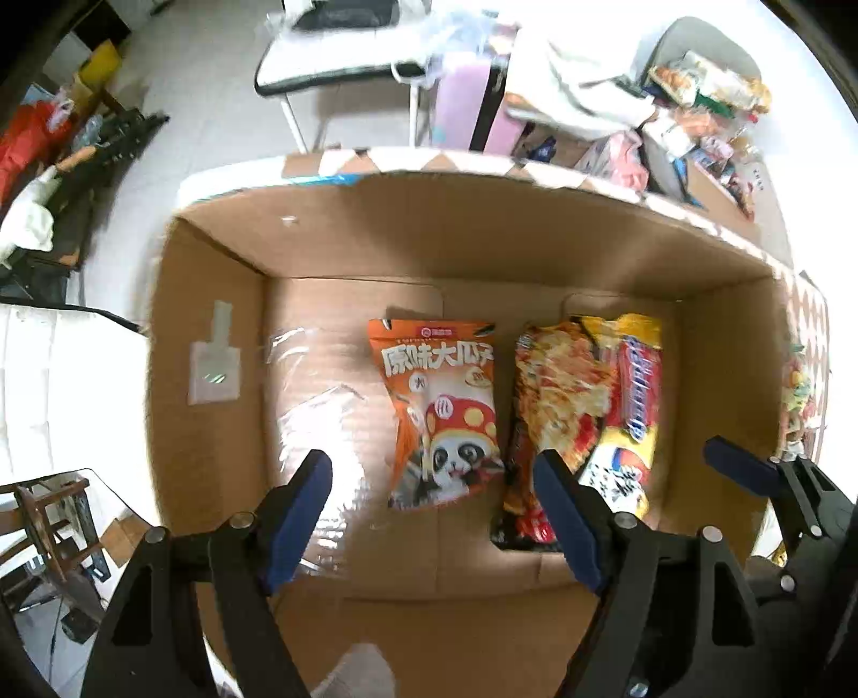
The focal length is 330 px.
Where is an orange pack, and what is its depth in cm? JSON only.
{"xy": [436, 366], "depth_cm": 19.7}
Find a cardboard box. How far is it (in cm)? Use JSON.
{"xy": [326, 243], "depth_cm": 15.9}
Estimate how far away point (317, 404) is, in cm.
21.9
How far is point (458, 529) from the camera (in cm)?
22.3
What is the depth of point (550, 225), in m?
0.134
